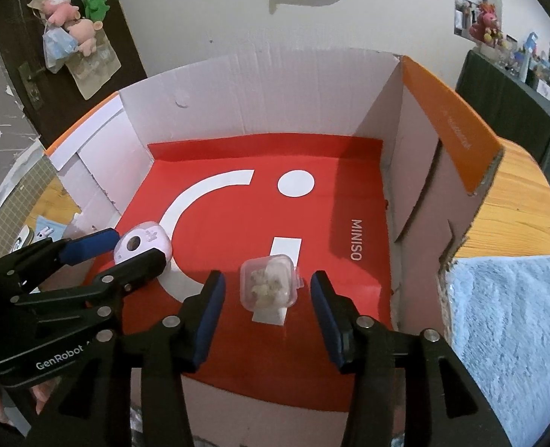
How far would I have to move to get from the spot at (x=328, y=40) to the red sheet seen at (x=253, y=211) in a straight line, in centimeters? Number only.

107.0

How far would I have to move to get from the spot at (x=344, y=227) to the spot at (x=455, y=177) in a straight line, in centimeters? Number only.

9.8

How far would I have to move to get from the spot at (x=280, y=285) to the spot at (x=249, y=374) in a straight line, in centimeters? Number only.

5.8

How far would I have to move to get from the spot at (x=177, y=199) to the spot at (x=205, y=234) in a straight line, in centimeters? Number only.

5.9

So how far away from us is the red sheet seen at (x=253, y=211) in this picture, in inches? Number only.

7.5

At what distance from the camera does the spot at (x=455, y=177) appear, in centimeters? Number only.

7.5

